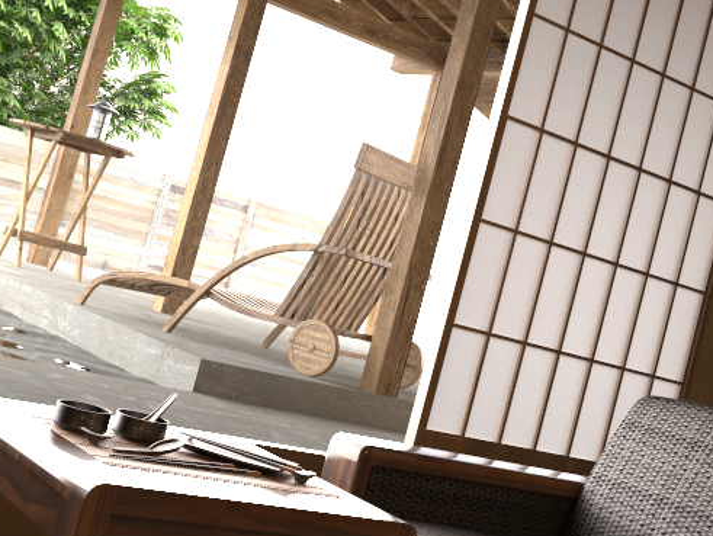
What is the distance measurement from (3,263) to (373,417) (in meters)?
2.91

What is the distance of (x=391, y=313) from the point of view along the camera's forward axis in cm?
455

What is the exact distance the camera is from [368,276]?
5008 mm

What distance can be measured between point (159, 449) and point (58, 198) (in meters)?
5.74

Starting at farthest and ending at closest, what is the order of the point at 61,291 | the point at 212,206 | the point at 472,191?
the point at 212,206, the point at 61,291, the point at 472,191

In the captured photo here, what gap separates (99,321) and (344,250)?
3.20 ft

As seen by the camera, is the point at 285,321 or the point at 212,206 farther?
the point at 212,206

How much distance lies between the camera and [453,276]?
3.38 m

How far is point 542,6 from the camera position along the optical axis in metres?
8.23

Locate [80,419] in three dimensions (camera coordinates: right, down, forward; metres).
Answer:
(-0.41, 0.23, 1.98)

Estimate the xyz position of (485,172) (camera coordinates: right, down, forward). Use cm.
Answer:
(34, -25, 337)

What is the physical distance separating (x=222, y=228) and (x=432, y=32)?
229 centimetres

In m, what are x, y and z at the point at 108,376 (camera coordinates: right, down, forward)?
(-0.74, 0.32, 3.93)

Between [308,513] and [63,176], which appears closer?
[308,513]

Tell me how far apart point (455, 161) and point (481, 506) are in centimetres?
204

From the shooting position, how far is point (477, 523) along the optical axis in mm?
2746

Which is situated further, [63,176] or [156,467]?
[63,176]

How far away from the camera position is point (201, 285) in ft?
15.9

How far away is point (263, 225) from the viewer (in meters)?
10.0

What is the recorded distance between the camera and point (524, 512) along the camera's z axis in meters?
2.82

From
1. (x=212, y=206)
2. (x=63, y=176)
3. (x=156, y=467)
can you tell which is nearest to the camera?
(x=156, y=467)

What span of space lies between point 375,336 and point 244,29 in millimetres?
2074

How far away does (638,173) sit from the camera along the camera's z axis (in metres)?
3.69
